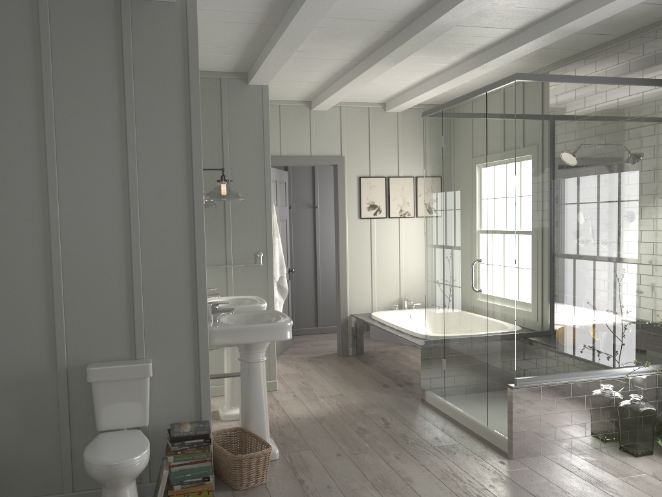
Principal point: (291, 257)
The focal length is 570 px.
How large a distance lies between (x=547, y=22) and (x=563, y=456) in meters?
2.77

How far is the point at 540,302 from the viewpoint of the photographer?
3568 mm

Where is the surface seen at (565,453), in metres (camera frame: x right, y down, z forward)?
(1.73, 1.24, 3.61)

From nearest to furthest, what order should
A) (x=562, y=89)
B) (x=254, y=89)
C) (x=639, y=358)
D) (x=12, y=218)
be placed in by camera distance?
1. (x=12, y=218)
2. (x=562, y=89)
3. (x=639, y=358)
4. (x=254, y=89)

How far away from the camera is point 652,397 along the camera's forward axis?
3.76 m

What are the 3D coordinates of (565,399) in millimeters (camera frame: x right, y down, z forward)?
(1727, 894, 3598)

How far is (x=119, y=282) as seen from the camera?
305 centimetres

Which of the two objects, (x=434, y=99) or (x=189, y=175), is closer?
(x=189, y=175)

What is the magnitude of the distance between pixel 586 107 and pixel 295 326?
15.6ft

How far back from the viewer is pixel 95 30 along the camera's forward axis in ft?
9.70

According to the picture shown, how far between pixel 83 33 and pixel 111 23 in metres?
0.15

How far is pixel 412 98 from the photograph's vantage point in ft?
18.5

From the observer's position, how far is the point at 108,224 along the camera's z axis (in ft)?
9.92

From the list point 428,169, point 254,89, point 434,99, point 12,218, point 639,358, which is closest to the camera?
point 12,218

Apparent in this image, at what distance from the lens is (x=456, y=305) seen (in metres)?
4.22

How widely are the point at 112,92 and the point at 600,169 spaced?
2.97 meters

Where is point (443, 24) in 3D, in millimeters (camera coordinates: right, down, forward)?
(933, -1425, 3496)

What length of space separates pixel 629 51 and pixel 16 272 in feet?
14.0

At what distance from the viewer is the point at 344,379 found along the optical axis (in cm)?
541

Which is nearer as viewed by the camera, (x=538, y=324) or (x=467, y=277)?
(x=538, y=324)

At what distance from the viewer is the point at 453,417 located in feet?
14.1

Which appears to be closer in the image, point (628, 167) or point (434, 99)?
point (628, 167)

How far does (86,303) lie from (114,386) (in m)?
0.46
